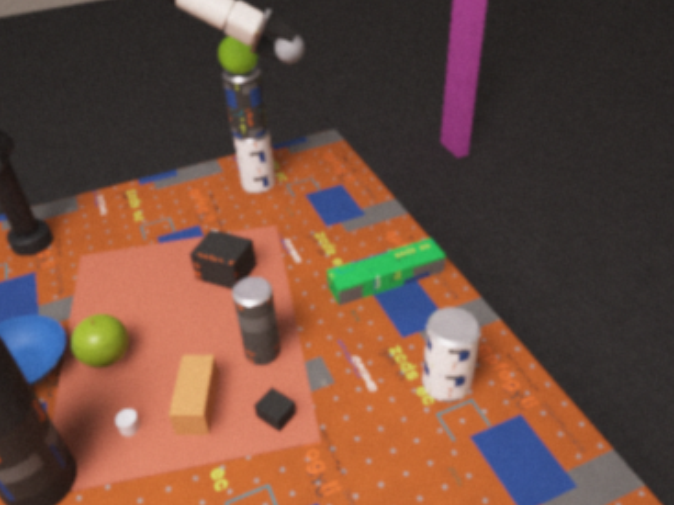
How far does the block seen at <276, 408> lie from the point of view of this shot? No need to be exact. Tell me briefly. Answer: Looks like 0.80 m.
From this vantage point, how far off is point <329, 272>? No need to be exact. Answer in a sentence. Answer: I'd estimate 0.97 m.
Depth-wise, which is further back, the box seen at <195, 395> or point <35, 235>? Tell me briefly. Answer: Looks like point <35, 235>.
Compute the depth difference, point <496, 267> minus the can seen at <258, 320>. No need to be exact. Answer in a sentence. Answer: Point <496, 267> is 1.49 m farther back.
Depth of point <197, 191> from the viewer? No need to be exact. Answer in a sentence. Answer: It's 1.21 m away.
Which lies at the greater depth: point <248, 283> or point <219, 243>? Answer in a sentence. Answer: Point <219, 243> lies farther out.
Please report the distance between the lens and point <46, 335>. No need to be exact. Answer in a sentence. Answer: I'd estimate 0.92 m.
